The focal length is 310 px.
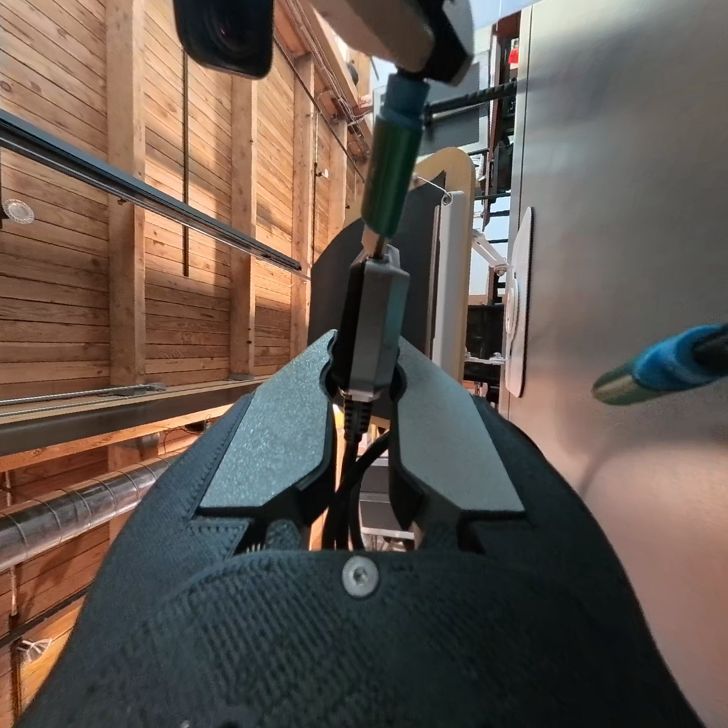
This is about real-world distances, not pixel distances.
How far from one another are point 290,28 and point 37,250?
4.416 m

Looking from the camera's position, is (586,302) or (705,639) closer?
(705,639)

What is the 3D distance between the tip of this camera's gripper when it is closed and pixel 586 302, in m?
0.127

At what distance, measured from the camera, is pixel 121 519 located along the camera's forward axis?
2330 millimetres

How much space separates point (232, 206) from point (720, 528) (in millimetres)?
4146

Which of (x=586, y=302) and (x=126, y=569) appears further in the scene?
(x=586, y=302)

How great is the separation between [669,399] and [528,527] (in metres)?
0.074

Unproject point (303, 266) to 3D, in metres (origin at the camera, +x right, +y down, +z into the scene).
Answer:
(-0.909, -1.467, 4.589)

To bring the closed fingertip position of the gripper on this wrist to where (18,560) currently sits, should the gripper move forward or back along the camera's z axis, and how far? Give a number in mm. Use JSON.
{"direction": "forward", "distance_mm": 1215}

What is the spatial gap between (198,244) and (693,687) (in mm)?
3704

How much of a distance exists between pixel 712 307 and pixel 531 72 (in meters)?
0.536

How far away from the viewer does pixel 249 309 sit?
343.3 cm

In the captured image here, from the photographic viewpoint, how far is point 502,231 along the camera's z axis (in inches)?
173.77

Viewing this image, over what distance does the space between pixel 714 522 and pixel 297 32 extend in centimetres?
612.1

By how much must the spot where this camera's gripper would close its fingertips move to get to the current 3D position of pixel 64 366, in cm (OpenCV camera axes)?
(-207.0, 3.0, 195.8)

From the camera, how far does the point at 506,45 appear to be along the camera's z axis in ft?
7.414

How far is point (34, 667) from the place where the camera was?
2030 millimetres

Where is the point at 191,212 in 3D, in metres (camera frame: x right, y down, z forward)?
(-1.406, -1.230, 2.487)

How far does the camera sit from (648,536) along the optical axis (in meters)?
0.102

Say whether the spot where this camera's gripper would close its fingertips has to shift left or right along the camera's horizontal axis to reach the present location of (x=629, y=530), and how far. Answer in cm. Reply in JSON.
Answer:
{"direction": "right", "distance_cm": 9.9}

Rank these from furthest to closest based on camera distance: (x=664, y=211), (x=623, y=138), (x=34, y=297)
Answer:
(x=34, y=297) > (x=623, y=138) > (x=664, y=211)

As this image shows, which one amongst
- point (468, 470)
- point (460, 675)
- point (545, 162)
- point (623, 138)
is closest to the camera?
point (460, 675)

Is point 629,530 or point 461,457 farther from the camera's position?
point 629,530

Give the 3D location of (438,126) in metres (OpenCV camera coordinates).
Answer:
(0.197, -0.626, 0.803)

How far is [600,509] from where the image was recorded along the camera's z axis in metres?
0.139

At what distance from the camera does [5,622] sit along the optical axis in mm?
1880

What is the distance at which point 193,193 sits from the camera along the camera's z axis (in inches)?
118.25
